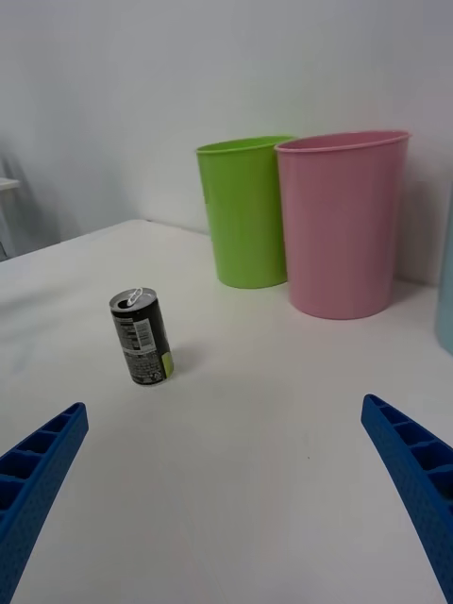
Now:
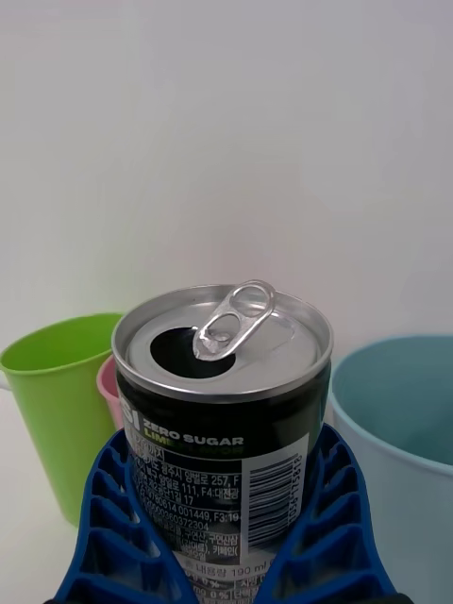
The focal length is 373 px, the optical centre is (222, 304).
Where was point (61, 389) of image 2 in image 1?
[243, 166]
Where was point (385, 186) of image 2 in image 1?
out of view
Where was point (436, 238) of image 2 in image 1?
out of view
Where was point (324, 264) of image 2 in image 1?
out of view
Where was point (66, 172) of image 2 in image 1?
[252, 4]
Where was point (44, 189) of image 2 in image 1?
[230, 24]
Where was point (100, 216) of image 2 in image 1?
[276, 45]
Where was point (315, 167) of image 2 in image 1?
out of view
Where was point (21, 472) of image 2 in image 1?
[186, 262]
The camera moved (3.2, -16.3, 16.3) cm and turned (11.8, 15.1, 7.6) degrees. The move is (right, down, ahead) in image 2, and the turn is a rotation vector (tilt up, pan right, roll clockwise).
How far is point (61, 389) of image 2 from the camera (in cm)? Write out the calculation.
Same point in image 1: (243, 166)
Lens distortion: small
Corrected for the turn = (243, 166) rotated by (-11.8, -15.1, -7.6) degrees = (132, 251)
Disparity in y = 251 - 389 = -138 px
Pixels from centre = 251 - 304 = -53 px
Depth = (focal length × move down - pixels from centre × move ahead) / disparity = (373 × (-16.3) - (-53) × 16.3) / (-138) = (-6079.9 - (-863.9)) / (-138) = -5216 / (-138) = 37.8 cm
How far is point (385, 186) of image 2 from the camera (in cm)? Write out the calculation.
Same point in image 1: out of view, so can't triangulate
Depth by eye ≈ 31.1 cm
